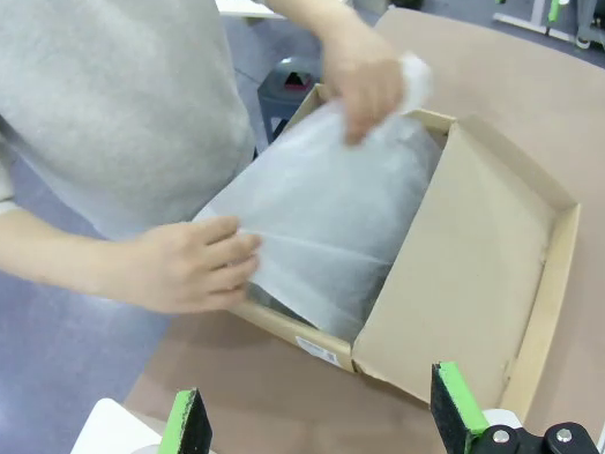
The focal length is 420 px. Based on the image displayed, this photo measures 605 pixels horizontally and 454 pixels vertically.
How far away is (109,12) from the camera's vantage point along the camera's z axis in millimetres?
391

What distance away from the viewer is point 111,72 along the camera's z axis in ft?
1.406

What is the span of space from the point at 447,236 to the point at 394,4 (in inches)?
88.61

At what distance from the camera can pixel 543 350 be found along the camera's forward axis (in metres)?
0.423

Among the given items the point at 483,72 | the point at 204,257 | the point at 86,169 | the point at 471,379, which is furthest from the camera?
the point at 483,72

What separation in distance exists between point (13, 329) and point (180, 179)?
1.906 m

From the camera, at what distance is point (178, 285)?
1.131 feet

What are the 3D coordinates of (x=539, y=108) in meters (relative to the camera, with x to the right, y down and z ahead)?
(0.420, -0.217, 0.645)

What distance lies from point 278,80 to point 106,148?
1.139 metres

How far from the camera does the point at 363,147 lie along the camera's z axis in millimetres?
492

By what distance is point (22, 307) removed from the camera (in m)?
1.857

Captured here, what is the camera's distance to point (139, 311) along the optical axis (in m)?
1.701

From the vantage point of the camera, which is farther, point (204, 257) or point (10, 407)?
point (10, 407)

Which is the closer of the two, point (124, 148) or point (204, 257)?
point (204, 257)

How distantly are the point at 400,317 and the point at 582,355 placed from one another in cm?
27.6

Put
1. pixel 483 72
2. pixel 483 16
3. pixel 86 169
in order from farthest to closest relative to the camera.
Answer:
1. pixel 483 16
2. pixel 483 72
3. pixel 86 169

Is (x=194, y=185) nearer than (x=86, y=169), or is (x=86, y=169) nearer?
(x=86, y=169)

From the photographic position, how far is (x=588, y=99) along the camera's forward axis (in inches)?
25.13

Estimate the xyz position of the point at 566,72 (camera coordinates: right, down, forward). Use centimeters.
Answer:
(51.9, -31.5, 67.9)

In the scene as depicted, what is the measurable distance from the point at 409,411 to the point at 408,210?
0.816 ft

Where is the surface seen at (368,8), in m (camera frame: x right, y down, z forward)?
(0.387, -1.304, 2.249)

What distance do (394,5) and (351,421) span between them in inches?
94.50

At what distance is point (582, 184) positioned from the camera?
1.832 feet
